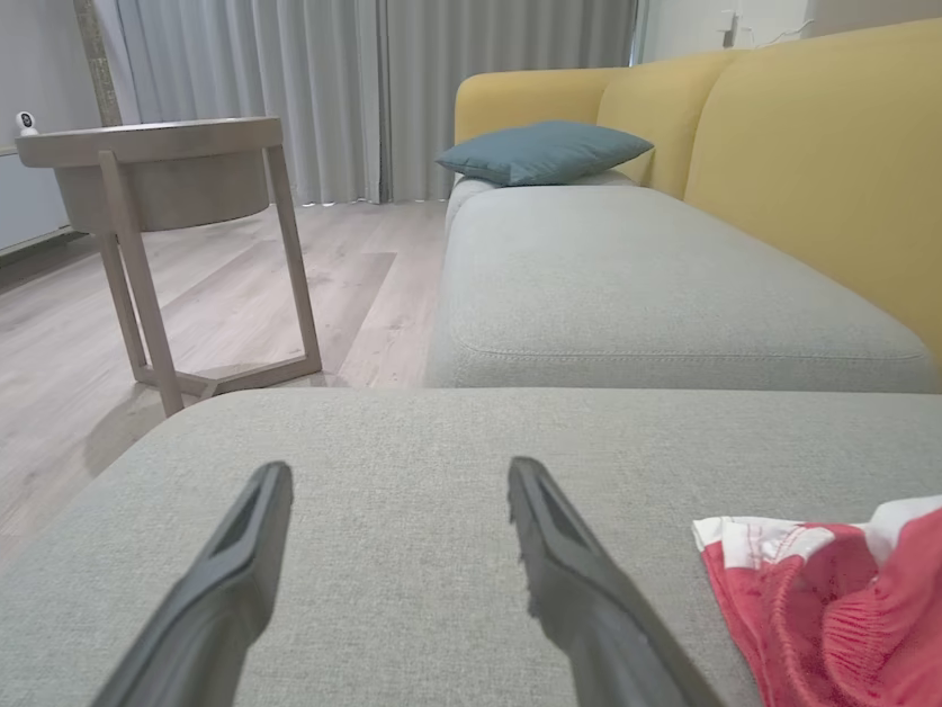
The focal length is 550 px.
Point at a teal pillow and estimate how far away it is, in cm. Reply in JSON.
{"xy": [549, 153], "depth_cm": 154.2}
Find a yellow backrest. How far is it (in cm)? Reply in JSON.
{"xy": [905, 150], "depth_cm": 67.8}
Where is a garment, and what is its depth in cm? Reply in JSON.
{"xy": [924, 617], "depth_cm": 18.3}
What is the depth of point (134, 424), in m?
1.192
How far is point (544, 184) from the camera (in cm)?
153.8
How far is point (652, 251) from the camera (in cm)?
80.4
